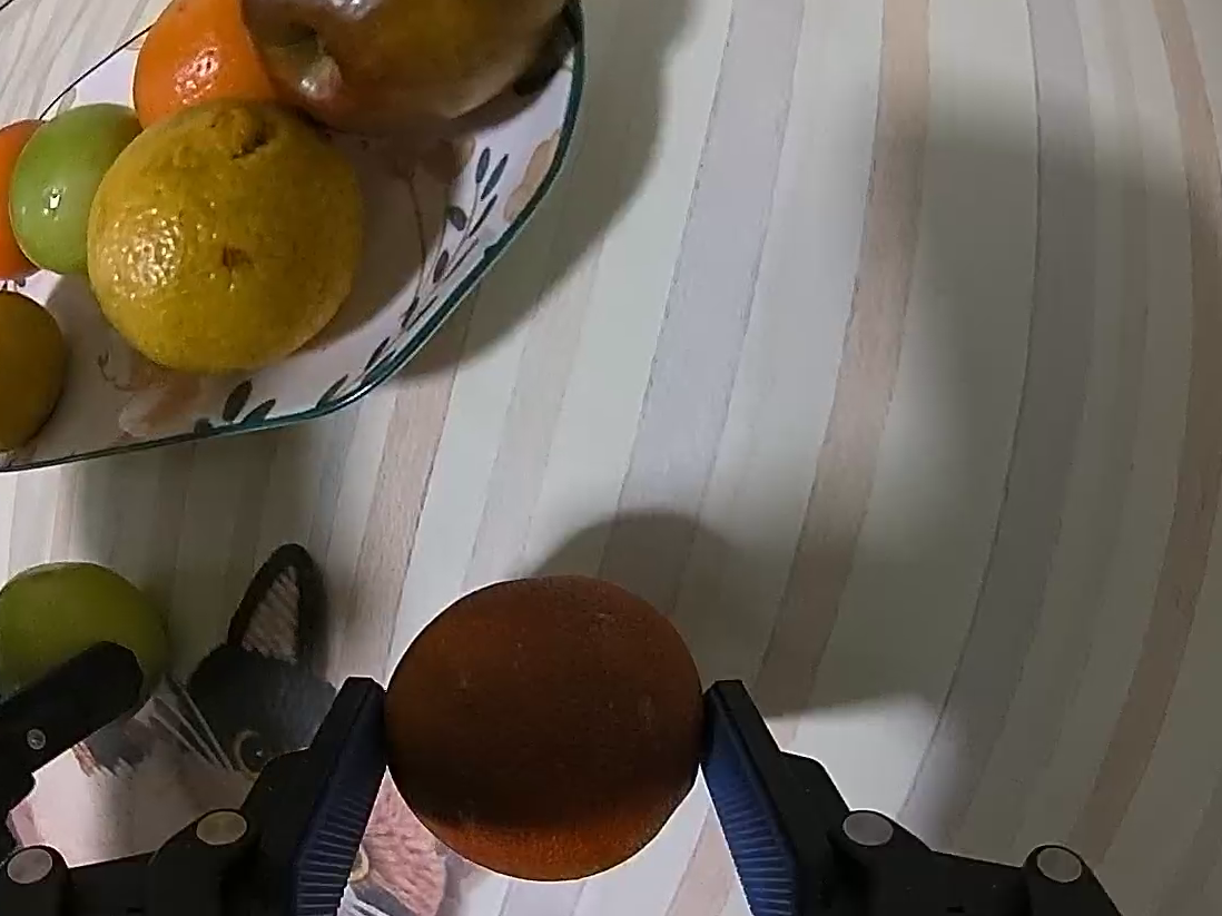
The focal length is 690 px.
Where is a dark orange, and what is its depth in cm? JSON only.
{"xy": [547, 725], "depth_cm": 9.2}
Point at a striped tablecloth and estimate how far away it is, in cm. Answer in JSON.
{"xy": [993, 317], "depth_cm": 11.4}
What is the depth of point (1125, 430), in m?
0.103
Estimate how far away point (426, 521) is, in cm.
15.5
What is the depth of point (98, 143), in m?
0.137
